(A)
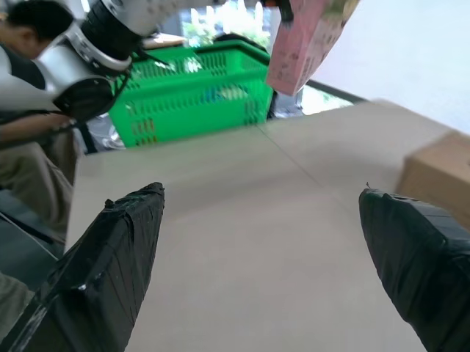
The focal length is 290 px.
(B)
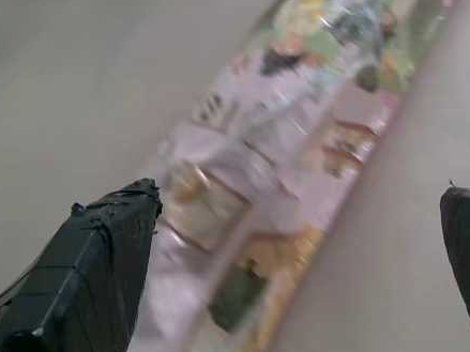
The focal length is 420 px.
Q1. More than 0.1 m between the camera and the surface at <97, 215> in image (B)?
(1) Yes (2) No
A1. 2

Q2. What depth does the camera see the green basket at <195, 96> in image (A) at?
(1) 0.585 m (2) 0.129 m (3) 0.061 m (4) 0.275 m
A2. 1

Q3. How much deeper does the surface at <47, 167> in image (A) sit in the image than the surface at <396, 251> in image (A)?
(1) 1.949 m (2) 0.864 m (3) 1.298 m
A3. 2

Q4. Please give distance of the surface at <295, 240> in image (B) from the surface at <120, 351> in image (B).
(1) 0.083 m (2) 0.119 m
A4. 1

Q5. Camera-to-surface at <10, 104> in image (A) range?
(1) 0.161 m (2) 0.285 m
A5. 2

